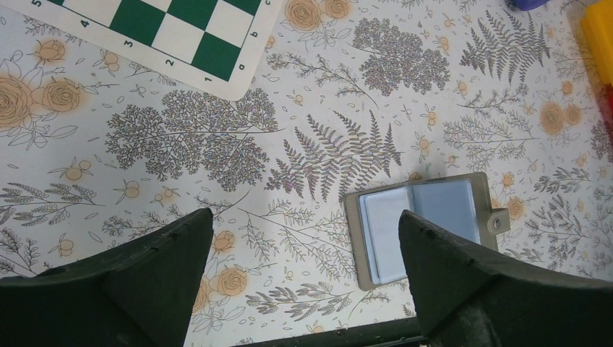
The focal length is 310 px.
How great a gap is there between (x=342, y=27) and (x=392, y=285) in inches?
11.35

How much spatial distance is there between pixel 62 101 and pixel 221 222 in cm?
16.9

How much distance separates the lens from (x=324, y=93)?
1.079ft

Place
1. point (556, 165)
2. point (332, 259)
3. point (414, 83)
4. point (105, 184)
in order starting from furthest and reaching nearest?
1. point (556, 165)
2. point (414, 83)
3. point (332, 259)
4. point (105, 184)

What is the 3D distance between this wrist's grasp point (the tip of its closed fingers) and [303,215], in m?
0.168

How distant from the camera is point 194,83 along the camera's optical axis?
292 millimetres

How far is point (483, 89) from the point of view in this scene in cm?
39.0

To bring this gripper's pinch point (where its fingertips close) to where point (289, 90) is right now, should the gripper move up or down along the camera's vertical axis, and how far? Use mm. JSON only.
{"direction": "up", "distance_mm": 108}

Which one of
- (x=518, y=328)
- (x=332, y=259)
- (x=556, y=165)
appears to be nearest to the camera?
(x=518, y=328)

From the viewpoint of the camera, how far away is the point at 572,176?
42.8 centimetres

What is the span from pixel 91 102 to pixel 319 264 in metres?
0.258

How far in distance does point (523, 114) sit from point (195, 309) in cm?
45.6

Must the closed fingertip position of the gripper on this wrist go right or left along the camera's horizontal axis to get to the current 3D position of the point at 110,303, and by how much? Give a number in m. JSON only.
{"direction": "left", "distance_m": 0.044}

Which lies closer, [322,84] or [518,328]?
[518,328]

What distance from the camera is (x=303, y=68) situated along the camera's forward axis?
32.4 centimetres

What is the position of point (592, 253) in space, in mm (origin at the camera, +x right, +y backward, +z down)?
(399, -431, 107)

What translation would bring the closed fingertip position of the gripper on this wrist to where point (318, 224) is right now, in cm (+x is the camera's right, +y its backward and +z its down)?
(1.3, -17.1, 3.0)

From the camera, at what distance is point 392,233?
329mm

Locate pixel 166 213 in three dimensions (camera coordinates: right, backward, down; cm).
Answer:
(-12.8, -28.1, 3.3)

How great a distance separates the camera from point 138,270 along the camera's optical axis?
0.277 feet

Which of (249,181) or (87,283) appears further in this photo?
(249,181)

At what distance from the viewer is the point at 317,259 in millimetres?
318

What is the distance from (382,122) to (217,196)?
19.3 cm

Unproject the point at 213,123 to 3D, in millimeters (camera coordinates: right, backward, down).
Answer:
(-90, -296, -51)

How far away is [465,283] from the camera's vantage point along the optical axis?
0.279 feet

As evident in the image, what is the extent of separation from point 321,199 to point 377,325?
0.152 meters

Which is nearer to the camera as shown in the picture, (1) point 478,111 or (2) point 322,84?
(2) point 322,84
